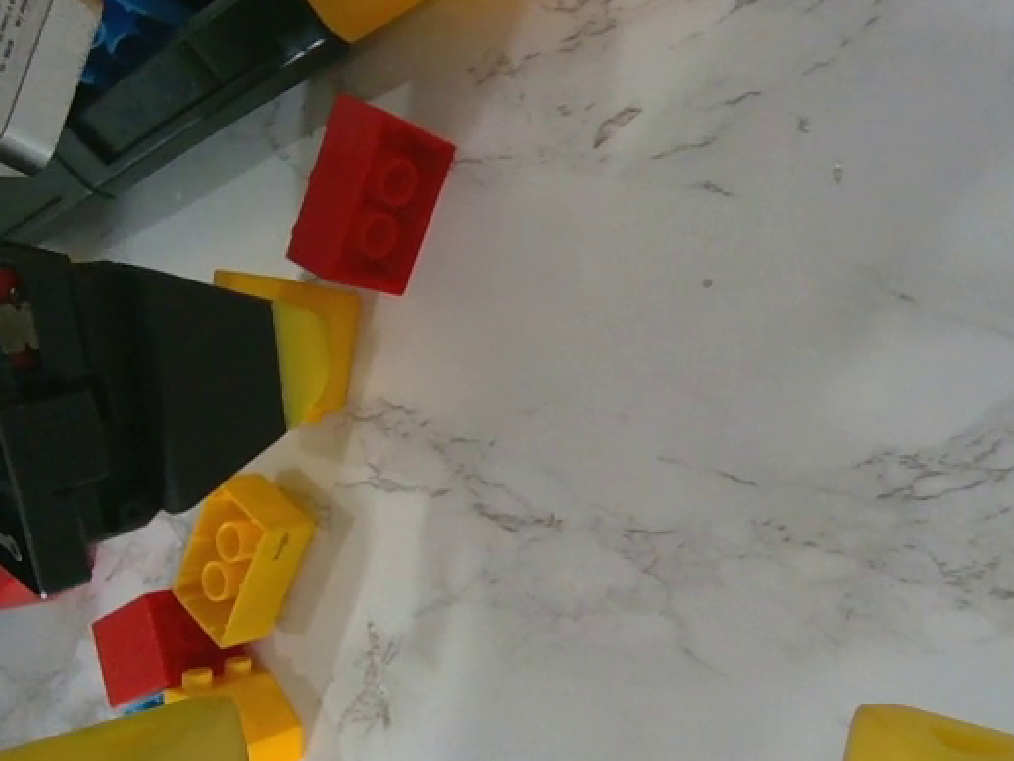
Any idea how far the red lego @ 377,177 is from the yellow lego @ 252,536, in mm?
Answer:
Roughly 121 mm.
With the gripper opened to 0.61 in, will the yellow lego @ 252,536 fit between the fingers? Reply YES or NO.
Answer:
NO.
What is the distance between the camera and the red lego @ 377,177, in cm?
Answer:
Roughly 21.1 cm.
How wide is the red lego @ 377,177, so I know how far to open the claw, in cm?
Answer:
Roughly 3.5 cm.
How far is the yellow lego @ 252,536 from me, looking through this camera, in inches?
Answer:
Roughly 9.8 in.
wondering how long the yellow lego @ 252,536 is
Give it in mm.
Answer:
Roughly 54 mm.
